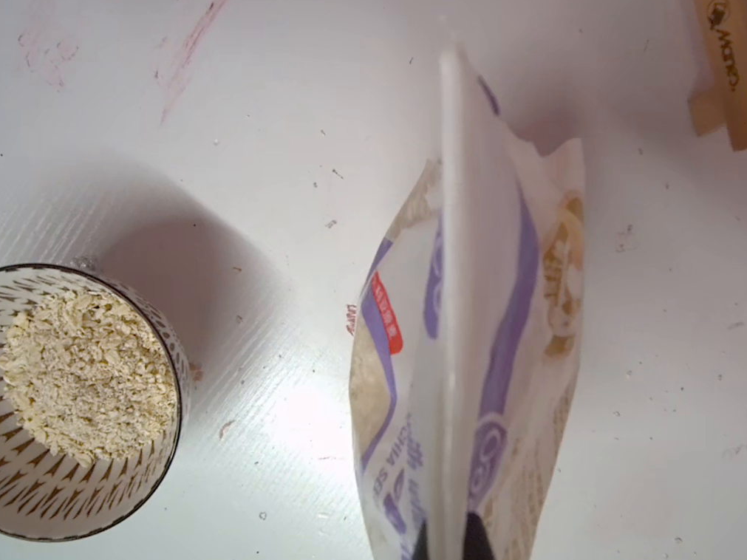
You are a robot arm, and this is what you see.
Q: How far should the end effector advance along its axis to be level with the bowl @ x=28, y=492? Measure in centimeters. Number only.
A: 10
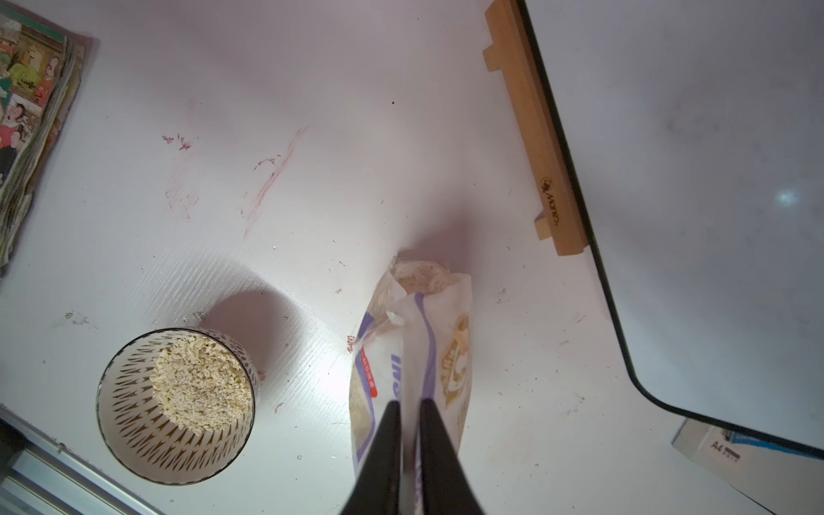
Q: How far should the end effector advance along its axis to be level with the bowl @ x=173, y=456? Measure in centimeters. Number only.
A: 8
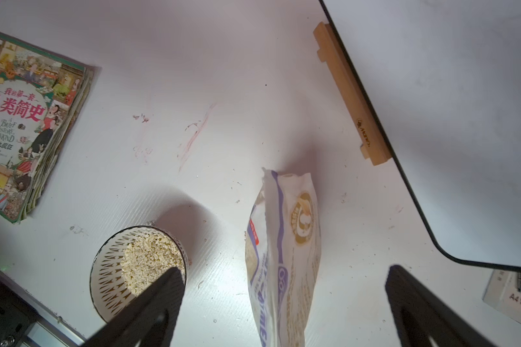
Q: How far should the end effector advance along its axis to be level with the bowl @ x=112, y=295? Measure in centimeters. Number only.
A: 10
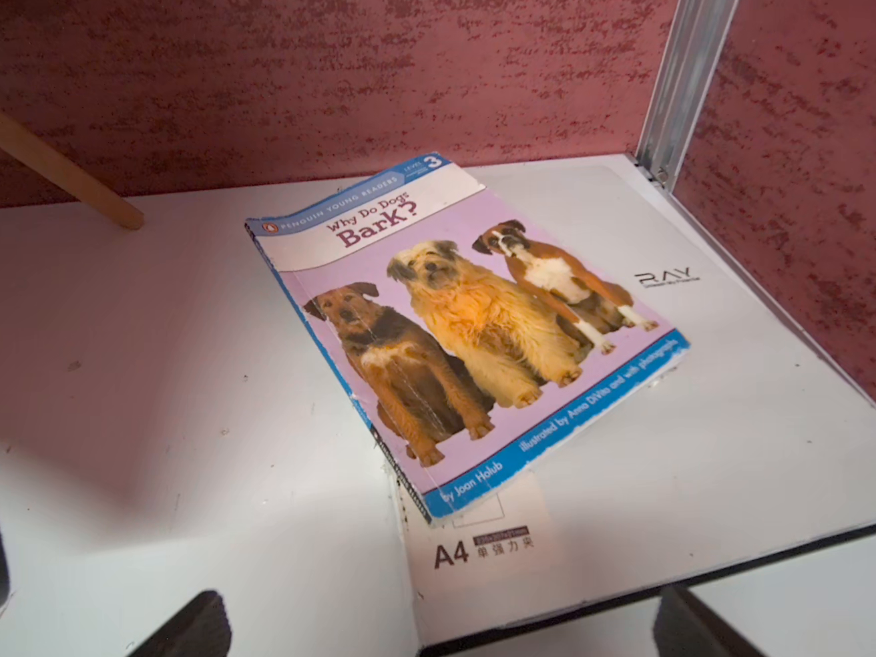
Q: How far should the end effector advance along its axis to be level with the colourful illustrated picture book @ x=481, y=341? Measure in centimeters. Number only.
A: 15
